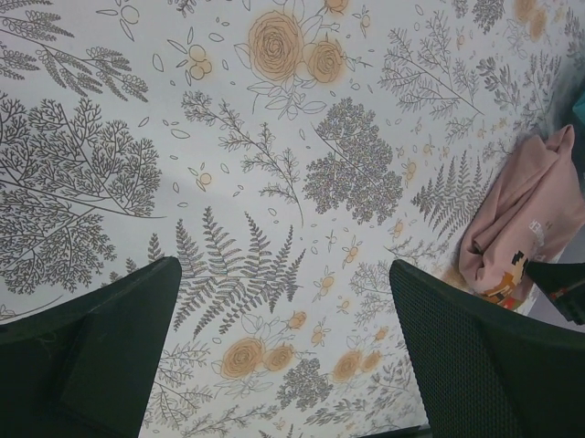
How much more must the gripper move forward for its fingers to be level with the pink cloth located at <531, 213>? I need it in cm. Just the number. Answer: 21.1
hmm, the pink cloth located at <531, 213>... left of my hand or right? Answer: right
